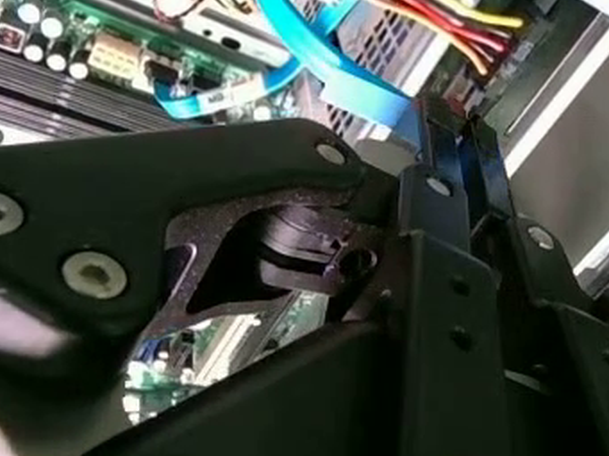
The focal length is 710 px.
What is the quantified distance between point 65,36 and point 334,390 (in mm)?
274

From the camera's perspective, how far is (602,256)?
8.63 inches

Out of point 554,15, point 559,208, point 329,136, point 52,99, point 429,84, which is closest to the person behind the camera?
point 329,136

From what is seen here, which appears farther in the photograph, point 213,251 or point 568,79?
point 568,79

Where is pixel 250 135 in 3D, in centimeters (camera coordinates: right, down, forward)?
(-0.8, -1.4, 10.8)

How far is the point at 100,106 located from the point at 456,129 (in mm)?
224

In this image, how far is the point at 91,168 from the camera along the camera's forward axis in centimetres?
8.7

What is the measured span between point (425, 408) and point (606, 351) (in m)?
0.035

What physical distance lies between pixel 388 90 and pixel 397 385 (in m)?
0.090

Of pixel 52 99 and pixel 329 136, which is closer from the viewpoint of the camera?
pixel 329 136

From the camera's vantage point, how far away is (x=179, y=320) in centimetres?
10.1

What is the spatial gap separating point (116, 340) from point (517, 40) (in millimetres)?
135

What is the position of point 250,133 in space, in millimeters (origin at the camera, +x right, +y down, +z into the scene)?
(-8, -14, 108)

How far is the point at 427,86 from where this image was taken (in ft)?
0.644

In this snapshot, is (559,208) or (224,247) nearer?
(224,247)

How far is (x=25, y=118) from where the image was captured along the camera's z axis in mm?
333

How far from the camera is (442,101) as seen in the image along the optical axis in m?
0.156

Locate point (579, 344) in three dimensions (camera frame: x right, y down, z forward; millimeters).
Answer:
(36, 15, 91)

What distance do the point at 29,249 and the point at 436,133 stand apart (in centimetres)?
9.1

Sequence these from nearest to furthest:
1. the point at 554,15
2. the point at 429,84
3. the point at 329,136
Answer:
the point at 329,136 < the point at 554,15 < the point at 429,84

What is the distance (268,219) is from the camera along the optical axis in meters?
0.110

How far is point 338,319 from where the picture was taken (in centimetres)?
11.5

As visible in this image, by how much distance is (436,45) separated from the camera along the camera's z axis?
0.611ft
